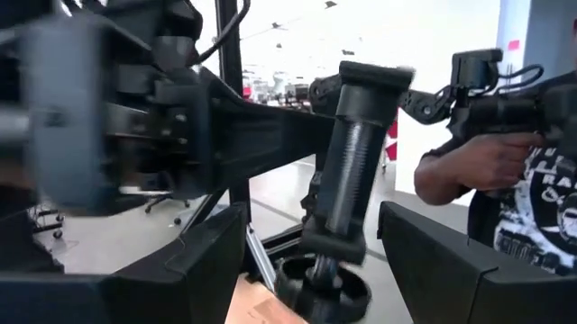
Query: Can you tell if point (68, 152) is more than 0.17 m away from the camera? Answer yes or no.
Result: no
